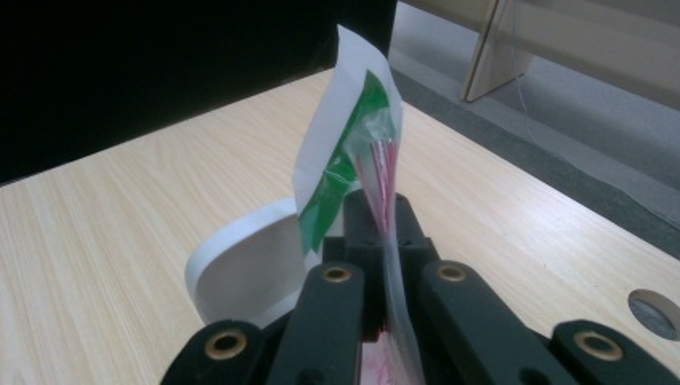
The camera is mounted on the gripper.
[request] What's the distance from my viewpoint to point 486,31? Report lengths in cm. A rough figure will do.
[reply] 157
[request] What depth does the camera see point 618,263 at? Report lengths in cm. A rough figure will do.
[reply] 36
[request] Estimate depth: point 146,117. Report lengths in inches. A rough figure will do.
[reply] 29
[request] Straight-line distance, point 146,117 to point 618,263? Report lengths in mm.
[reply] 817
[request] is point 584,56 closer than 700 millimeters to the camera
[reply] No
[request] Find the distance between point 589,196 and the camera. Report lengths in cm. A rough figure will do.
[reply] 141
